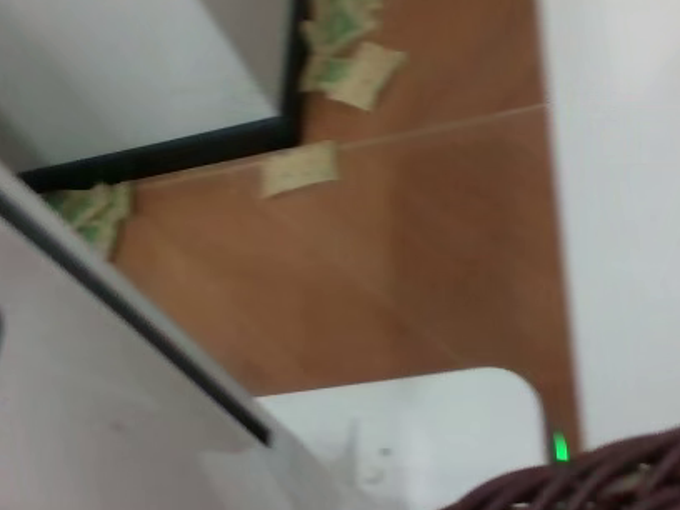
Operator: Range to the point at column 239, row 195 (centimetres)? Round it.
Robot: 56 cm
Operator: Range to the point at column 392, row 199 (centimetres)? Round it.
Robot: 52 cm
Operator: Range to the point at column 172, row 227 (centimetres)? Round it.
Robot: 57 cm
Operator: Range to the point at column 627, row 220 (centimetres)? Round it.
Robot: 30 cm
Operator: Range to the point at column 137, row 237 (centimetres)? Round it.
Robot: 57 cm
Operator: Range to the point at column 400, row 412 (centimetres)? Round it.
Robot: 30 cm
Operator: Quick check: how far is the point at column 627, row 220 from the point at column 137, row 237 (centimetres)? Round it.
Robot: 34 cm
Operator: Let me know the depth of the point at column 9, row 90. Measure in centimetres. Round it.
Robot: 57 cm
